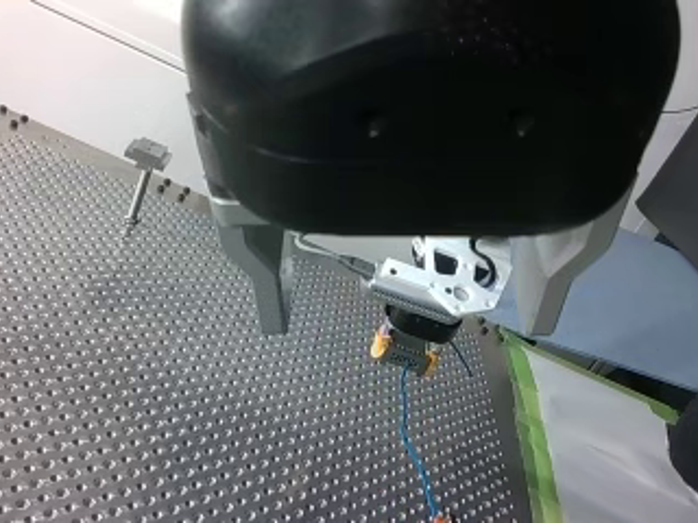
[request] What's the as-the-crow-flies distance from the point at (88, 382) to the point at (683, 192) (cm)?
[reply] Roughly 139.2 cm
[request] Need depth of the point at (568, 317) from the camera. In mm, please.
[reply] Roughly 1156 mm
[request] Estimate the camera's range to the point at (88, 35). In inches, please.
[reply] Roughly 53.1 in
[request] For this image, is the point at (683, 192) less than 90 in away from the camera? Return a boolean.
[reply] True
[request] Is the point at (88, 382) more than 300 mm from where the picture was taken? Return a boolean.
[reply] True
